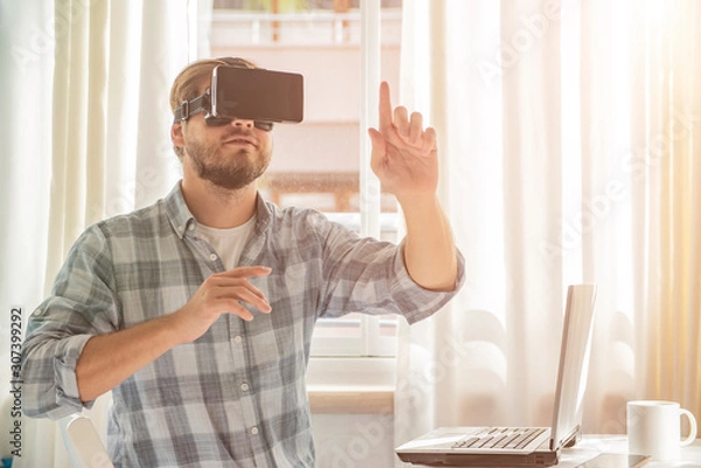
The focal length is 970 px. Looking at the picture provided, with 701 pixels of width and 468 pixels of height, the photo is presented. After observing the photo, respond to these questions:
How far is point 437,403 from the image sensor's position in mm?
2041

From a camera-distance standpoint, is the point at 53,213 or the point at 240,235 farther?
the point at 53,213

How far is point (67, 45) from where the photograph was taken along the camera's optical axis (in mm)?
2143

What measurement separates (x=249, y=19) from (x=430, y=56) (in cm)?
47

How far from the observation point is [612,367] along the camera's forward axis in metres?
2.03

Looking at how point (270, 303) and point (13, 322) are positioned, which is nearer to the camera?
point (270, 303)

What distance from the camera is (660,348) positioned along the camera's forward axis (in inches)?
79.4

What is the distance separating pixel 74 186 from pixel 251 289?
1.05m

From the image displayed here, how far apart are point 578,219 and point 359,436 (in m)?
0.66

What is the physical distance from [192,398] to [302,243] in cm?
31

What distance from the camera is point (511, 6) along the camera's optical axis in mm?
2080

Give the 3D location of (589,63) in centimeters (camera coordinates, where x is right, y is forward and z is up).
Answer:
(51, 206, 36)

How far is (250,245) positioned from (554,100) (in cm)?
84

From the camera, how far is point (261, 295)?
47.6 inches

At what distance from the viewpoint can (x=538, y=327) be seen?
2055mm

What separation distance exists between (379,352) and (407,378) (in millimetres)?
208

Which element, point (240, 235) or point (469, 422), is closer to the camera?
point (240, 235)

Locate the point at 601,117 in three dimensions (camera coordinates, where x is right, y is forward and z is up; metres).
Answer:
(0.53, 2.06, 0.25)

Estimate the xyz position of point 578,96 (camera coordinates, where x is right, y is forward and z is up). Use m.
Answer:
(0.49, 2.08, 0.29)

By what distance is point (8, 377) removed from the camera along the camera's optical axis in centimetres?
216

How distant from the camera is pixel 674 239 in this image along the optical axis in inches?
79.1
